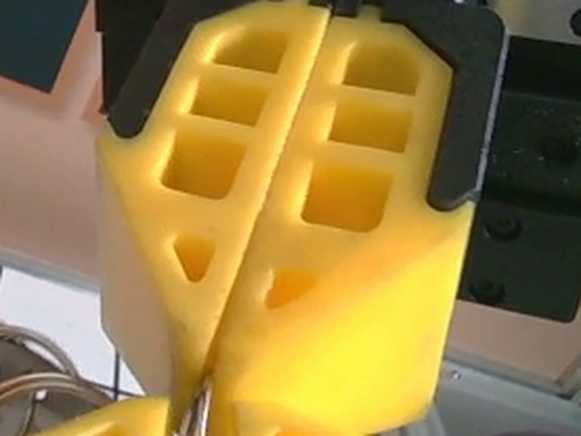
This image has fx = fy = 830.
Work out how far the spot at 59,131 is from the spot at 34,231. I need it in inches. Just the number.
3.8

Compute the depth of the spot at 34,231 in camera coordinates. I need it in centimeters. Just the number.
70.1

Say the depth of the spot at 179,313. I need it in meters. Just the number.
0.095

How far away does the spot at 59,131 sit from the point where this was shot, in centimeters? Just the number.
66.2

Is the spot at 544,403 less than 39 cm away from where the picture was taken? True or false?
False

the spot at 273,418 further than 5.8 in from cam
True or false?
False

